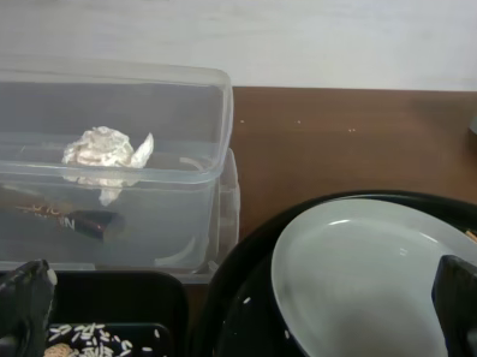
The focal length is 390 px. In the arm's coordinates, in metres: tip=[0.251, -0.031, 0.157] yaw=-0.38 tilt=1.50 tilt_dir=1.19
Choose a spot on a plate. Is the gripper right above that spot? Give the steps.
Plate: pixel (362, 248)
Spot straight below the gripper: below the image
Error right in the image ≈ 0.114 m
Error up in the image ≈ 0.179 m
Image right, in the arm's axes = (cos(yaw), sin(yaw)) = (cos(-0.38), sin(-0.38)) = (0.929, -0.371)
Image up, in the arm's axes = (-sin(yaw), cos(yaw)) = (0.371, 0.929)
Move = error right × image right + error up × image up = 0.114 × (0.929, -0.371) + 0.179 × (0.371, 0.929) = (0.172, 0.124) m
Target = tip + move = (0.251, -0.031) + (0.172, 0.124) = (0.423, 0.093) m
Length of the move = √(0.172² + 0.124²) = 0.212 m
Lined up (within 0.02 m)? 0.212 ≥ 0.02, so no
